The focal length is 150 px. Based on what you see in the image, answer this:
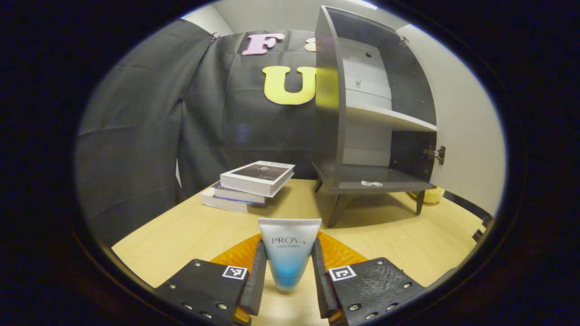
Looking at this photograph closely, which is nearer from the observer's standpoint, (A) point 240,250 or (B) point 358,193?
(A) point 240,250

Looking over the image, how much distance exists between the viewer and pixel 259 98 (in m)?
0.714

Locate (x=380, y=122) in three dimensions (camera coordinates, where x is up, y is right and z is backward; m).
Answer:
(0.177, 0.331, -0.422)

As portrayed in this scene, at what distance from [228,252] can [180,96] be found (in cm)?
100.7

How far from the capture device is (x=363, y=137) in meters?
0.565

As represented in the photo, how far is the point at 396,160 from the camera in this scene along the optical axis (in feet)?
1.755

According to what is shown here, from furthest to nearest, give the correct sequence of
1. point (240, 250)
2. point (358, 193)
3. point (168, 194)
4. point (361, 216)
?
point (168, 194), point (361, 216), point (358, 193), point (240, 250)

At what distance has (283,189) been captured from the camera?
641 mm

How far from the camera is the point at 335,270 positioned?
0.200 ft

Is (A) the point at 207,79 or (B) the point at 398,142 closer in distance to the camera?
(B) the point at 398,142

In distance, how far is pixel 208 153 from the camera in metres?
0.737

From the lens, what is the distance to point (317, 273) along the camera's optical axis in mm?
67

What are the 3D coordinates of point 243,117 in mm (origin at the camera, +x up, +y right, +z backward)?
(303, -247, -724)

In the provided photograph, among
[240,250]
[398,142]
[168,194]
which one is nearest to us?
[240,250]

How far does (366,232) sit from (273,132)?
671mm

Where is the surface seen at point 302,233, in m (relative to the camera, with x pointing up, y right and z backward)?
(-0.061, 0.011, -0.103)

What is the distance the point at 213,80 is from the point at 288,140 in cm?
65.5

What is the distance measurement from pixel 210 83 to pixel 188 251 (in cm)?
95.7

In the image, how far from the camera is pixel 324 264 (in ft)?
0.245

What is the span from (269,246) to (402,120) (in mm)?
463

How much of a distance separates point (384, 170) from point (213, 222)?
2.109 ft

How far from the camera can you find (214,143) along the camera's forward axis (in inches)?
28.91

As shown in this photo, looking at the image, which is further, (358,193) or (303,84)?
(303,84)
